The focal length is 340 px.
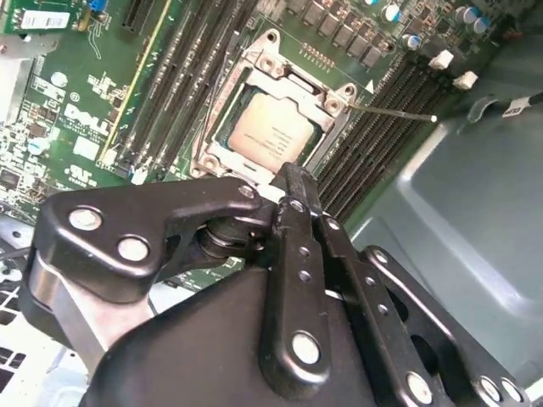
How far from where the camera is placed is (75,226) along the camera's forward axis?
0.07 meters

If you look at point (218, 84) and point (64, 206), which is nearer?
point (64, 206)

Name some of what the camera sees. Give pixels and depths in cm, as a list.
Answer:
- cpu (269, 134): 21.0 cm
- socket (269, 59): 19.3 cm

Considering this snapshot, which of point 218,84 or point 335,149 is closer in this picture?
point 218,84

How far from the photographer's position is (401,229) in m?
0.21

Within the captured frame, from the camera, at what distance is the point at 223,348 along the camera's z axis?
0.06 m

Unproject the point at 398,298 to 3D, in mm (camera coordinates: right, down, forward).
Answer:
(41, 31, 106)

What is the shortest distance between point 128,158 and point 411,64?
18.1 centimetres

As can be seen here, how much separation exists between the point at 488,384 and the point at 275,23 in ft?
0.62

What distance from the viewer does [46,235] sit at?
64mm

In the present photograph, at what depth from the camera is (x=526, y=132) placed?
0.544 ft

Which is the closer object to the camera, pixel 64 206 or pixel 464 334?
pixel 64 206

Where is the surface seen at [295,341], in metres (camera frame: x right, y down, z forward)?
(0.005, 0.026, 0.062)

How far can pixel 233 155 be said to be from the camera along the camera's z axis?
0.710 feet

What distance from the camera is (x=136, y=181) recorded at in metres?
0.21

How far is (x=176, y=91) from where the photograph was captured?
0.20 metres

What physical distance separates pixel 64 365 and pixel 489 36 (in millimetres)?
314

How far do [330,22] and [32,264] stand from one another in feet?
0.59
